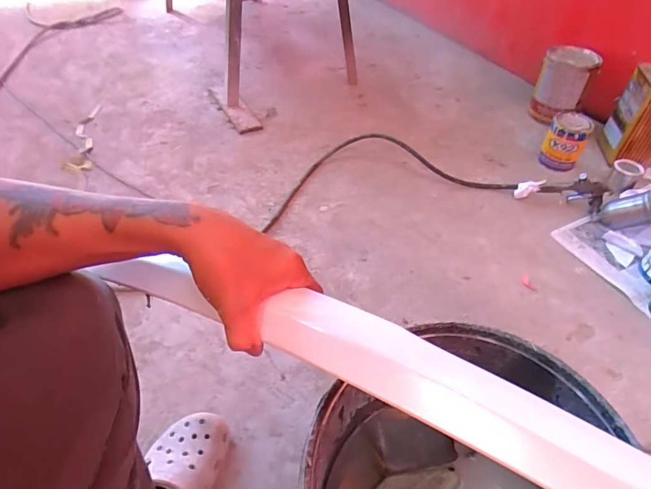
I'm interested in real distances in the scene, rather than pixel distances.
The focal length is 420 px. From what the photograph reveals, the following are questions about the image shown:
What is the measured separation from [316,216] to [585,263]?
2.124 feet

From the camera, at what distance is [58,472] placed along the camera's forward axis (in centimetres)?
32.0

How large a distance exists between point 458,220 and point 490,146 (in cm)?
38.6

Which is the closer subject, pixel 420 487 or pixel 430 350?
pixel 430 350

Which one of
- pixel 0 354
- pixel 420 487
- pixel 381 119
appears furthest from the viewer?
pixel 381 119

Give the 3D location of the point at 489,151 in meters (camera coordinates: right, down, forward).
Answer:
(0.501, -0.284, 1.266)

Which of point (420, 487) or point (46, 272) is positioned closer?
point (46, 272)

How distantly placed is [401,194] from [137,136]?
0.763 meters

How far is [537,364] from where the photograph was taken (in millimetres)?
450

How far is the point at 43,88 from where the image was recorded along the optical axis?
1.377 m

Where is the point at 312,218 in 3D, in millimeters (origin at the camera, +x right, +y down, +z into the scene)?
(-30, -66, 1069)

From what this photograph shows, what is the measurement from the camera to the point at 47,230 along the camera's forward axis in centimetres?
30.5

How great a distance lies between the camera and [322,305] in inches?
13.73

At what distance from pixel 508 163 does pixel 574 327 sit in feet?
1.888

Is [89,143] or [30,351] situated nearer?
[30,351]

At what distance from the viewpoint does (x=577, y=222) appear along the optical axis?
1.053 meters

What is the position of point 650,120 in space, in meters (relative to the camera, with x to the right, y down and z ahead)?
(0.879, -0.334, 1.104)

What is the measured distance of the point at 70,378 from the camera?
0.328 meters

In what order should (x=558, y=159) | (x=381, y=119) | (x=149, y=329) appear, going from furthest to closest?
(x=381, y=119) > (x=558, y=159) > (x=149, y=329)

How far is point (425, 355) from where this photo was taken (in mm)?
317

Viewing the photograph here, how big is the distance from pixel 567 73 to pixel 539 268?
713mm

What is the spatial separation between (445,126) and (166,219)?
1201mm

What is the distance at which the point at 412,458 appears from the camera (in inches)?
19.87
